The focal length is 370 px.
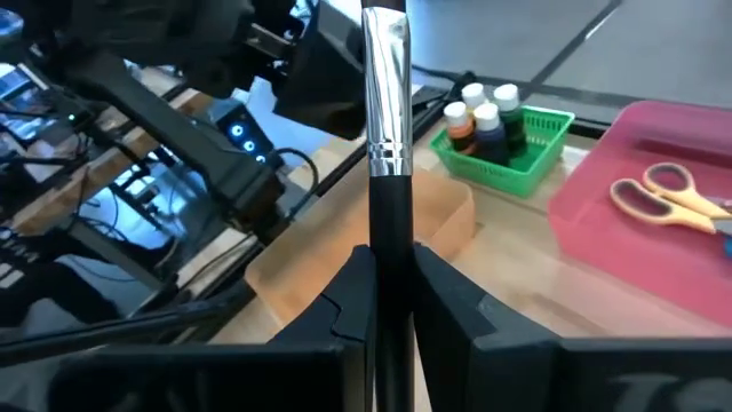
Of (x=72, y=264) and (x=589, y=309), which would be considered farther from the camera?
(x=72, y=264)

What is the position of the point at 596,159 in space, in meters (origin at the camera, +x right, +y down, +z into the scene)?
(0.254, -0.047, 0.405)

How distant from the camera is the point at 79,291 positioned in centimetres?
144.2

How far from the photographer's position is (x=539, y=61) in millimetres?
2113

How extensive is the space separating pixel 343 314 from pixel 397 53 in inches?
2.73

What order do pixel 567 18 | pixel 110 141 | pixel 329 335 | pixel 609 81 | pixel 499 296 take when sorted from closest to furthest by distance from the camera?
1. pixel 329 335
2. pixel 499 296
3. pixel 110 141
4. pixel 609 81
5. pixel 567 18

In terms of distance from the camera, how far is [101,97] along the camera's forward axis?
1.464 feet

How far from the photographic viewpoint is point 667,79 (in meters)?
1.63

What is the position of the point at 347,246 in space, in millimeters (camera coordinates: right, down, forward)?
(-24, 62, 534)

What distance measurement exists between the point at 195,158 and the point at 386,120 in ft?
1.38

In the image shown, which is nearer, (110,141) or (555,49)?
(110,141)

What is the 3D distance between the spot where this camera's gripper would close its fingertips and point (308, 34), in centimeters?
12.3

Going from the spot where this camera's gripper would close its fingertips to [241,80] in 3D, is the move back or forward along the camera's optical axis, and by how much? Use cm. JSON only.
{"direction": "forward", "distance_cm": 9.3}

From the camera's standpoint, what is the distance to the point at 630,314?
1.097 ft

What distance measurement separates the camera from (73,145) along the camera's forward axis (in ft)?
4.52

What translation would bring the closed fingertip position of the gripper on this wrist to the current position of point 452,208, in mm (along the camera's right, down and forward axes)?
(103, -11, 371)

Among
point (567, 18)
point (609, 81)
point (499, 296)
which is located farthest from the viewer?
point (567, 18)

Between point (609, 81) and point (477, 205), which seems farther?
point (609, 81)

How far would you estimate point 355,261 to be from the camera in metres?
0.09

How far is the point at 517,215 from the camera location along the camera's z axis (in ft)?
1.49

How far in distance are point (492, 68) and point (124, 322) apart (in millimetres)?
2306

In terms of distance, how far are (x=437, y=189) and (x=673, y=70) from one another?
1844mm

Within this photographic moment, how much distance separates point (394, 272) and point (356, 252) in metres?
0.01

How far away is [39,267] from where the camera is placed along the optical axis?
132.7 centimetres

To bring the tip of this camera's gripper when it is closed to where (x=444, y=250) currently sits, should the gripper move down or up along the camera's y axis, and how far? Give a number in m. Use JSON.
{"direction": "down", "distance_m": 0.035}

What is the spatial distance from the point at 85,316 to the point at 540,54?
2.60 m

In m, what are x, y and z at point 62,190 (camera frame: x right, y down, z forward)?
(-0.991, -0.041, 1.216)
